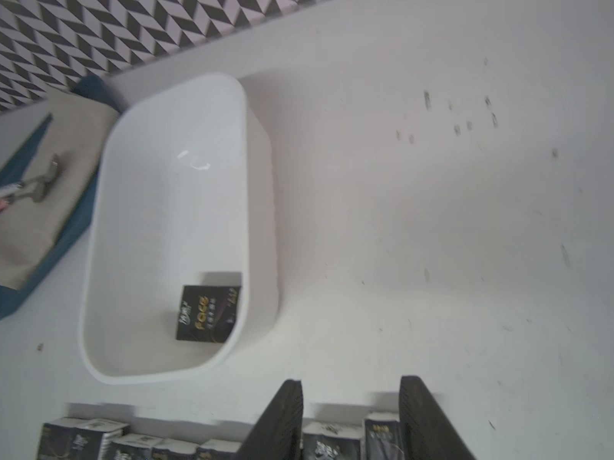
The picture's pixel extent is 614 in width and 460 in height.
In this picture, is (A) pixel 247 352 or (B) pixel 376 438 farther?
(A) pixel 247 352

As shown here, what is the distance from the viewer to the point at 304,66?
296 mm

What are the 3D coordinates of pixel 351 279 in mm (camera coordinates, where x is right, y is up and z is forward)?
(39, -40, 216)

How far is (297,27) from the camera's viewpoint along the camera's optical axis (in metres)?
0.317

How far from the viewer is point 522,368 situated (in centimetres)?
16.4

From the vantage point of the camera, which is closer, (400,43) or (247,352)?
(247,352)

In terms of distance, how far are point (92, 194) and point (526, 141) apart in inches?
19.04

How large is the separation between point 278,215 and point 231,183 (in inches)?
2.68

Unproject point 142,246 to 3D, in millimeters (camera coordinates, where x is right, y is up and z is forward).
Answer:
(-169, -17, 281)

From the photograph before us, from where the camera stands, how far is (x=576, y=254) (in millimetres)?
169

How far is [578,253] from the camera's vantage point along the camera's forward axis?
0.169 metres

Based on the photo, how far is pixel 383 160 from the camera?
9.25 inches

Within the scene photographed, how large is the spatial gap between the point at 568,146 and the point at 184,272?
0.357 meters

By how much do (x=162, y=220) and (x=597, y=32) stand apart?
0.439 meters

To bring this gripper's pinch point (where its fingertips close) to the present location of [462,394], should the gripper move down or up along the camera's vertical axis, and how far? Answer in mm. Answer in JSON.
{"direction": "down", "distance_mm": 55}

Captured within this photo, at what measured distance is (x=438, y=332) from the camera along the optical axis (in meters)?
0.186

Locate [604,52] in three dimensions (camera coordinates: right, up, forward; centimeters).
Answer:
(24.3, 13.6, 19.7)

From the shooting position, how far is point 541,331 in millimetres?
165

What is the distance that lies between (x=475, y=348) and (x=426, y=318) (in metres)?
0.037

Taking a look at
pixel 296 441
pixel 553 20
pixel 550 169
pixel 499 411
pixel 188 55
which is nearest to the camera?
pixel 296 441

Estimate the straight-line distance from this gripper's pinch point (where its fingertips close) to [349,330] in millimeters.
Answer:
120

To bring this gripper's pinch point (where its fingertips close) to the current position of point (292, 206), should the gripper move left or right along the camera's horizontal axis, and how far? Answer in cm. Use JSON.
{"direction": "left", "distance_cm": 2.4}

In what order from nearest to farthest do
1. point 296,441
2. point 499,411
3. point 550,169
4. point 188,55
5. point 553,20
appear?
point 296,441
point 499,411
point 550,169
point 553,20
point 188,55

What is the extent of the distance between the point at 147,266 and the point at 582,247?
377 mm

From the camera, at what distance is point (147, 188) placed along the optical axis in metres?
0.295

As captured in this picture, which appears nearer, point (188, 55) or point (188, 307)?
point (188, 307)

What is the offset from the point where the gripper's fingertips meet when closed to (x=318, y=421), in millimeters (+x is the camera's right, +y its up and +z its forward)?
(-3, -87, 106)
